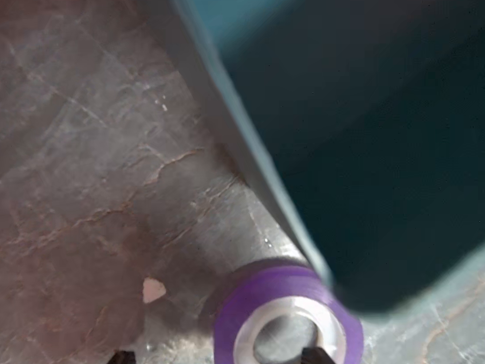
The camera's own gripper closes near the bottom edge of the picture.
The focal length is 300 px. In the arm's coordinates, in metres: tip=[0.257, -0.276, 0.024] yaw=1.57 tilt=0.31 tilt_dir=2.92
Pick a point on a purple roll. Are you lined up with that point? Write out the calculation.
Purple roll: at (231, 345)
Spot straight below the gripper: (217, 345)
Offset right in the image ≈ 0.005 m
Offset up in the image ≈ 0.000 m
Image right, in the arm's axes = (cos(yaw), sin(yaw)) = (cos(1.57), sin(1.57)) = (0.001, 1.000)
Image up, in the arm's axes = (-sin(yaw), cos(yaw)) = (-1.000, 0.001)
Move = offset right × image right + offset up × image up = 0.005 × (0.001, 1.000) + 0.000 × (-1.000, 0.001) = (0.000, 0.005) m
New position = tip + move = (0.257, -0.276) + (0.000, 0.005) = (0.257, -0.271) m
Distance to move = √(0.000² + 0.005²) = 0.005 m
Lined up (within 0.02 m)? 0.005 < 0.02, so yes
